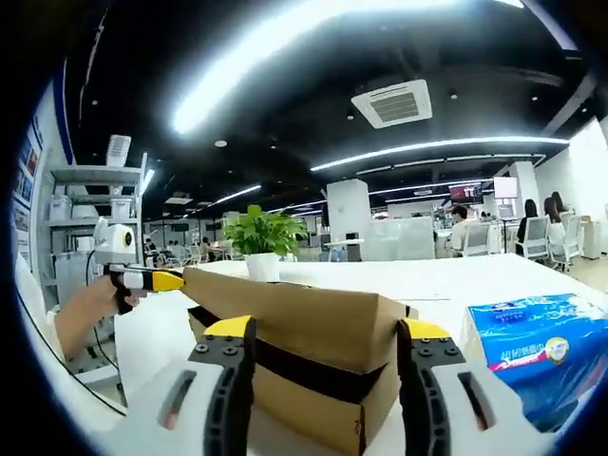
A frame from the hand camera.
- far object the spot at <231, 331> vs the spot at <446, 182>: the spot at <446, 182>
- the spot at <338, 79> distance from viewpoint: 1.81 meters
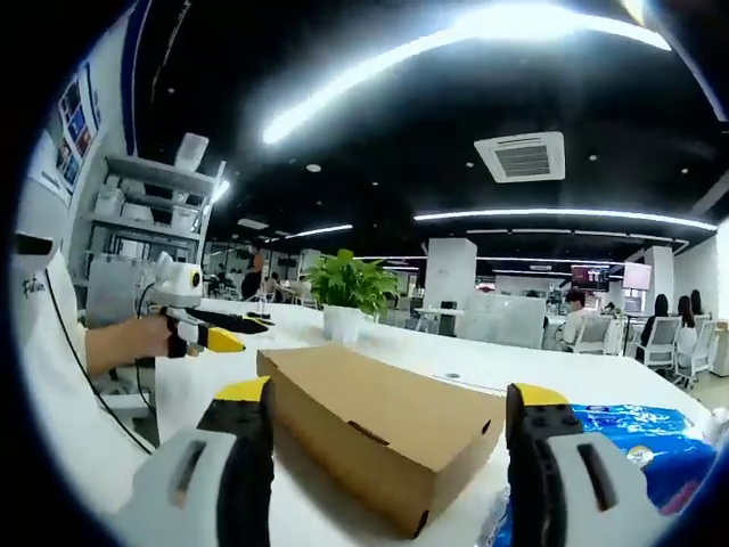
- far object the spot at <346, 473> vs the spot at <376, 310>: the spot at <376, 310>
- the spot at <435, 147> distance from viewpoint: 2.44 meters
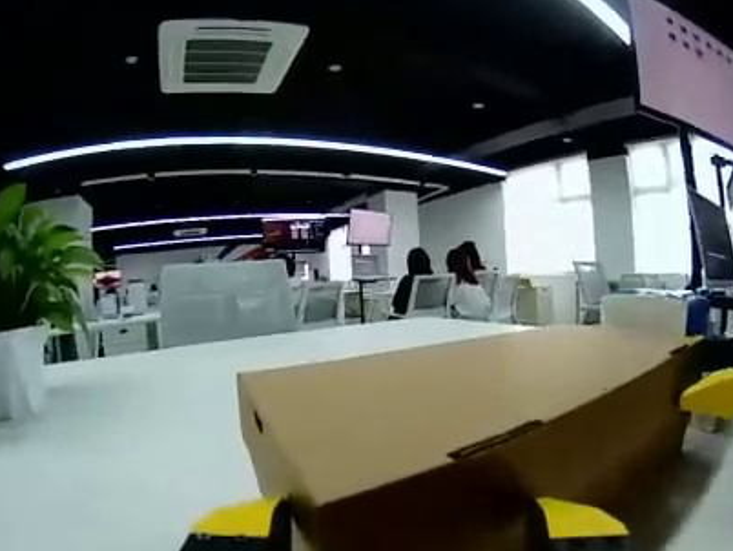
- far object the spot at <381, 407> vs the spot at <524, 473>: the spot at <381, 407>
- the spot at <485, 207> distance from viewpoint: 5.81 meters
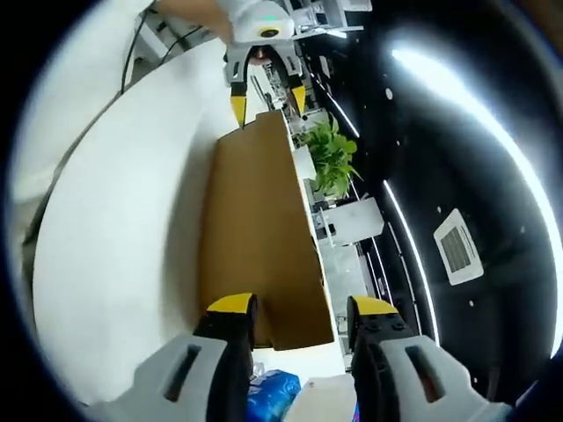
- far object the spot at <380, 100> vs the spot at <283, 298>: the spot at <380, 100>
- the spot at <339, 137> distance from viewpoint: 0.76 meters
